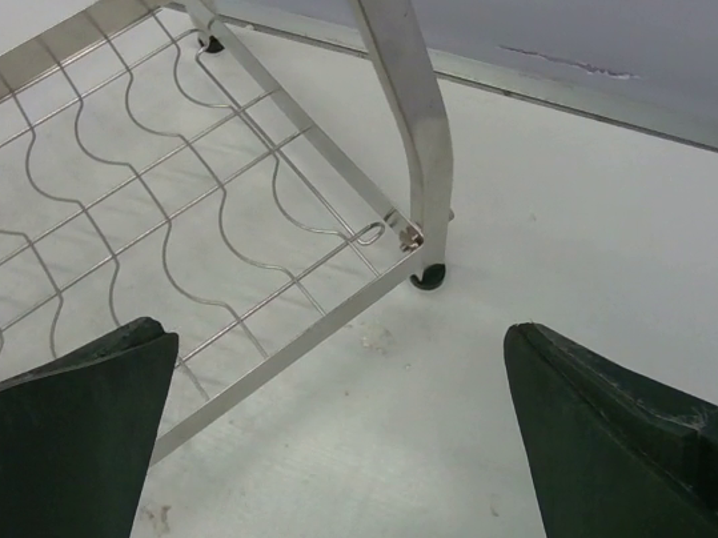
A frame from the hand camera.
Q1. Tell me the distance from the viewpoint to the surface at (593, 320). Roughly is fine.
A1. 35 centimetres

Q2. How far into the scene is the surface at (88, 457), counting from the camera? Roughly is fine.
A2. 10 centimetres

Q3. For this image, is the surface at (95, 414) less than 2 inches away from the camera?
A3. no

